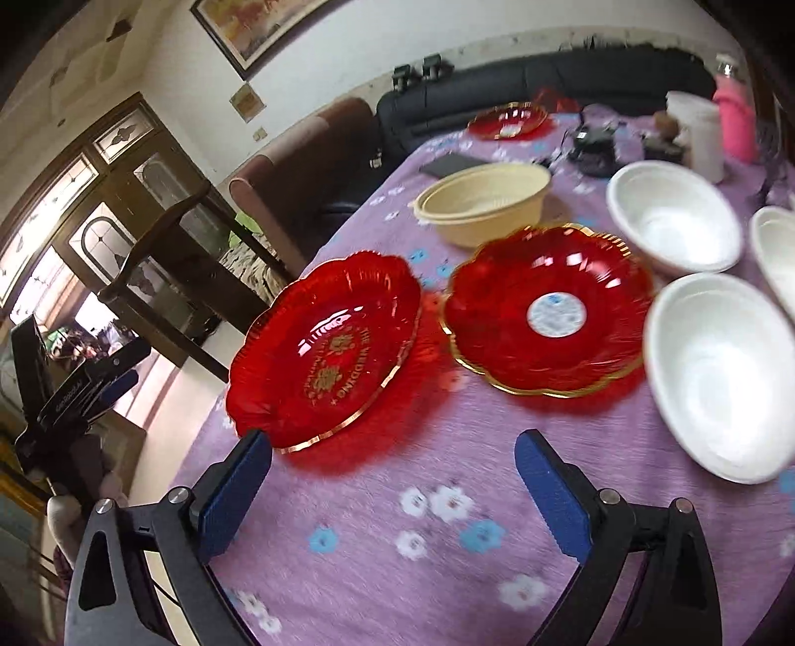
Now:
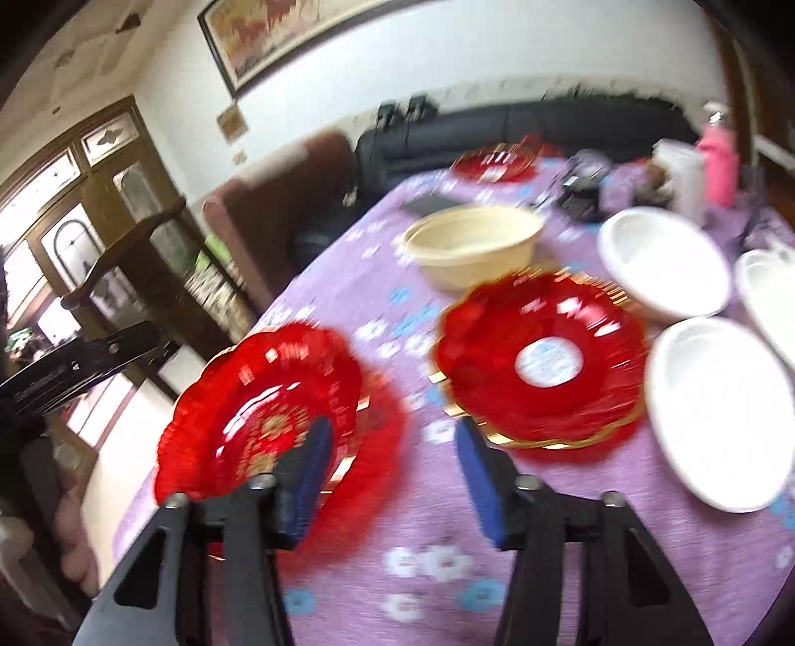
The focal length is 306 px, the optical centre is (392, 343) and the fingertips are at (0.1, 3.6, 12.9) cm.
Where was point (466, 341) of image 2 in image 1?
[476, 296]
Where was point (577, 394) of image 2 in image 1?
[581, 346]
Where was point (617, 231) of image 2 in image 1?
[624, 187]
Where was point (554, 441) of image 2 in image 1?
[555, 390]
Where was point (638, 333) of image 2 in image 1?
[645, 286]
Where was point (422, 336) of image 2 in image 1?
[438, 293]
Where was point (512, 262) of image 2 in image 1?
[522, 218]
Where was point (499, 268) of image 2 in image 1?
[509, 225]
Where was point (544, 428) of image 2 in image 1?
[547, 378]
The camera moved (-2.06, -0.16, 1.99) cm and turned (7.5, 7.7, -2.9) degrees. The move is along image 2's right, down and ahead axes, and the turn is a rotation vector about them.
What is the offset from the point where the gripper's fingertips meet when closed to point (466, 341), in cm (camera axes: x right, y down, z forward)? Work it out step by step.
In image 1: (476, 296)
Lens distortion: small
Corrected for the turn = (476, 296) rotated by (-7.5, -7.7, 2.9) degrees = (434, 340)
Disparity in x = 434 - 466 = -32 px
Pixels from centre = 434 - 392 = 42 px
Depth = (focal length × move right - pixels from centre × move ahead) / disparity = (306 × (-2.06) - 42 × 1.99) / (-32) = (-630.36 - 83.58) / (-32) = -713.94 / (-32) = 22.3 cm
Right of the camera = (x - centre x) × depth / focal length = (466 - 392) × 22.3 / 306 = 5.4 cm
Down from the camera = (y - centre y) × depth / focal length = (341 - 343) × 22.3 / 306 = -0.1 cm
From the fingertips = (right, down, depth) - fingertips = (5.4, -0.1, 22.3) - (0.1, 3.6, 12.9) = (5.3, -3.7, 9.4) cm
Between the fingers? no
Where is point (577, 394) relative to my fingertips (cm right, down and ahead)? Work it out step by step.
In image 1: (581, 346)
Lens distortion: significant, but it mostly cancels in the depth
Corrected for the turn = (581, 346) rotated by (-7.5, -7.7, 2.9) degrees = (529, 393)
Disparity in x = 529 - 577 = -48 px
Pixels from centre = 529 - 392 = 137 px
Depth = (focal length × move right - pixels from centre × move ahead) / disparity = (306 × (-2.06) - 137 × 1.99) / (-48) = (-630.36 - 272.63) / (-48) = -902.99 / (-48) = 18.8 cm
Right of the camera ≈ 13.3 cm
Down from the camera ≈ 3.7 cm
From the fingertips = (right, down, depth) - fingertips = (13.3, 3.7, 18.8) - (0.1, 3.6, 12.9) = (13.2, 0.1, 5.9) cm
Between the fingers? no
